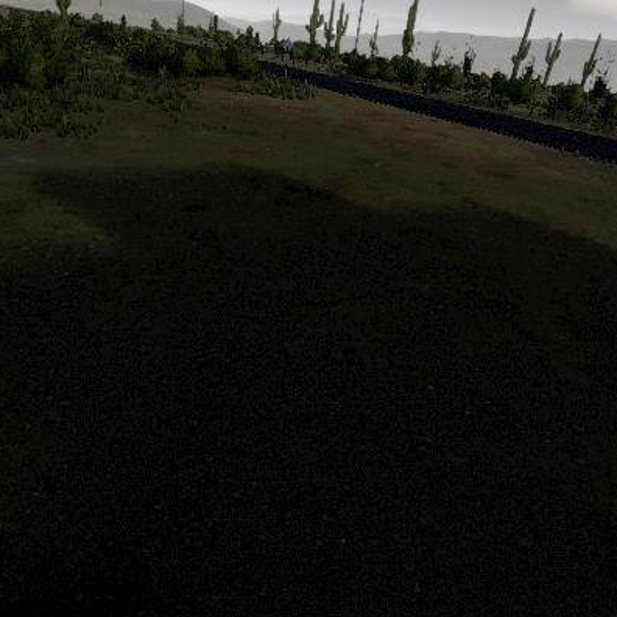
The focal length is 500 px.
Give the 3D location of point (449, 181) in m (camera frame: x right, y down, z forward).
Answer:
(4.03, -3.61, 14.26)

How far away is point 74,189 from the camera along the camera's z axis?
32.9ft

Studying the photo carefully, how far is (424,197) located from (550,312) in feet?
19.3

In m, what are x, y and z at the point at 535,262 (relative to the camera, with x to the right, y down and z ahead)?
(4.17, -0.84, 9.11)

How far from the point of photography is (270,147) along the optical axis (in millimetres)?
15910

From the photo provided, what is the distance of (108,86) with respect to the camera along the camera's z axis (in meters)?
23.4

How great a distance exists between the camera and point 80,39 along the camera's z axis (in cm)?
5028

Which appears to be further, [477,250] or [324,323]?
[477,250]

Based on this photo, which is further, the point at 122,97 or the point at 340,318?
the point at 122,97

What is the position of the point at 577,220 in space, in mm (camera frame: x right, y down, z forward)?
(6452, -2101, 11915)

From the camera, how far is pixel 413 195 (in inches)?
489

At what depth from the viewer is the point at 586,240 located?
10.7 metres

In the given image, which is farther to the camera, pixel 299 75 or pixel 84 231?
pixel 299 75

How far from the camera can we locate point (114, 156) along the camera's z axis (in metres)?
12.9

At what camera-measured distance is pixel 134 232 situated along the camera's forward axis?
8314mm

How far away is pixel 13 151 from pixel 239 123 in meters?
8.85

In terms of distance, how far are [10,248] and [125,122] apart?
37.5 ft

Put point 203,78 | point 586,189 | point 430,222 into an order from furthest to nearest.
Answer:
1. point 203,78
2. point 586,189
3. point 430,222

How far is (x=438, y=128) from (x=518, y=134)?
3.90m

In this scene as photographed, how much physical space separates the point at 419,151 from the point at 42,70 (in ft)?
49.7

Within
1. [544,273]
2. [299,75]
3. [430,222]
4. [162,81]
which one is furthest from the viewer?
[299,75]

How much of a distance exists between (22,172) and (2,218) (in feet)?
9.24

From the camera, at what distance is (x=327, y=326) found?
6.26 meters
